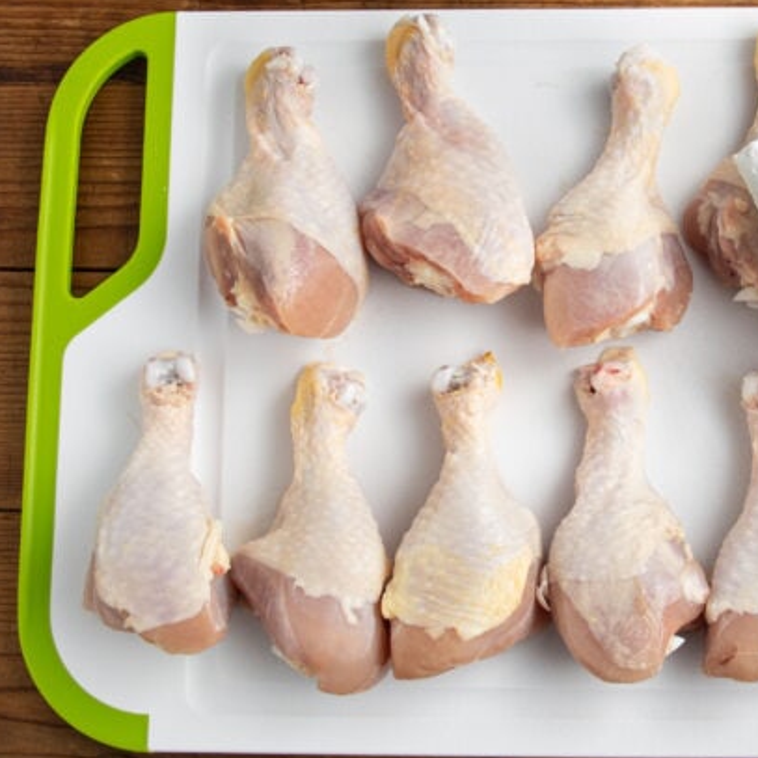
Along the viewing direction, how far away is the green handle located at (69,321) in cm? Tell me briefly.
Estimated at 74.5 cm.

distance from camera to the white cutting board in cm? Answer in a sentence.
It's roughly 74.1 cm from the lens.

wondering how long the green handle located at (69,321) is
Measure in cm. Answer in a sentence.
That's around 26.4 cm.

For the log: distance between the white cutting board located at (527,425) and the green handle located at (69,321) in cm? Answer in a sentence.
That's roughly 18.4 cm.

